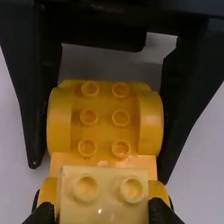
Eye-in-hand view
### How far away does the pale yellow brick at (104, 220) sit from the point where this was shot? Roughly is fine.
It's about 9 cm away.

